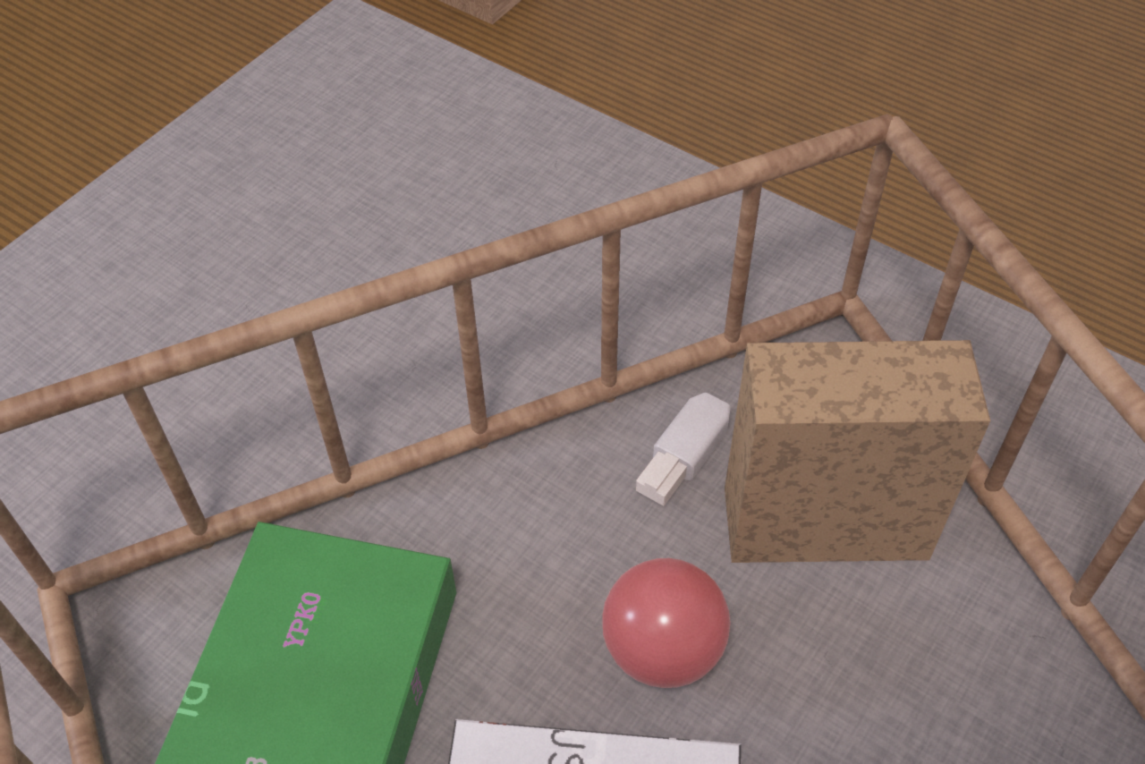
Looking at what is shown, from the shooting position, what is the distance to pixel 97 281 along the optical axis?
510 millimetres

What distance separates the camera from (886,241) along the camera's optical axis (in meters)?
1.719

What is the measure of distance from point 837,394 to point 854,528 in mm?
63

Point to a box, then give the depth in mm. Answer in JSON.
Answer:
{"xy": [851, 449], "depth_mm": 374}

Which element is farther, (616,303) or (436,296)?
(436,296)

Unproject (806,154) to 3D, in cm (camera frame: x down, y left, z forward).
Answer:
(-7.4, -7.6, 40.9)

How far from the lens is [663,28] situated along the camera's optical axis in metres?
2.000

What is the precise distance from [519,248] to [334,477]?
4.47 inches

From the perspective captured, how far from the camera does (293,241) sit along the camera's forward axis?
0.522 meters

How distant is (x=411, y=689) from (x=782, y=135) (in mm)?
1576

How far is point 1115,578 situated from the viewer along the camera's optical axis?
424 mm

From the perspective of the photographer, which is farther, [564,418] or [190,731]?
[564,418]

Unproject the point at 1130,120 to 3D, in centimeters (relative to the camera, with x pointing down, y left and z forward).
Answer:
(-38.4, -81.9, 185.8)

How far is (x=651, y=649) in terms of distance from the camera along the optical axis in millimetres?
376

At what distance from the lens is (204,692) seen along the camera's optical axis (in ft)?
1.236

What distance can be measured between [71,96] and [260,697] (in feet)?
5.782

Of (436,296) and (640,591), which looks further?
(436,296)

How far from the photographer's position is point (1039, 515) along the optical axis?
0.439 metres
